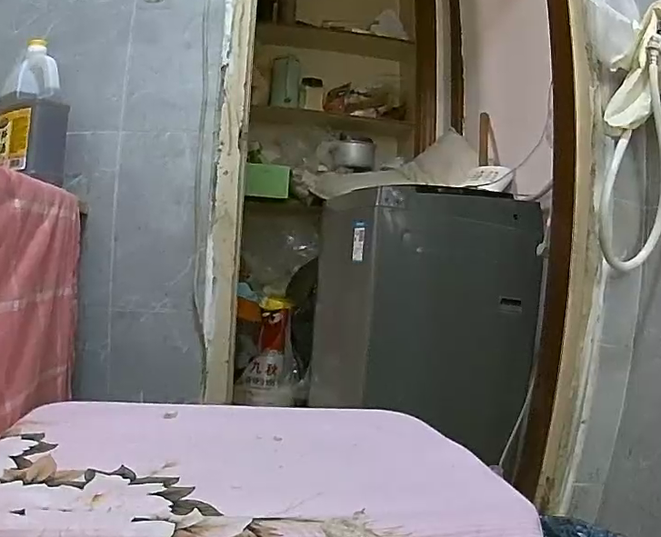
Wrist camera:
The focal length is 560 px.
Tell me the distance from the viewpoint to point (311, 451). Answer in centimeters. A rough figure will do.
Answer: 48 centimeters
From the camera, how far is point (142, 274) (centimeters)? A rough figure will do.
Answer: 85 centimeters
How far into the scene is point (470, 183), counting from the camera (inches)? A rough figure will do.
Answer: 67 inches
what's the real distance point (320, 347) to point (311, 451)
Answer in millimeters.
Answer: 1183 millimeters
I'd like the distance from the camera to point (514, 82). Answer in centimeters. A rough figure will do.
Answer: 167 centimeters
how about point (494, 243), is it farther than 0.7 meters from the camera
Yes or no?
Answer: yes
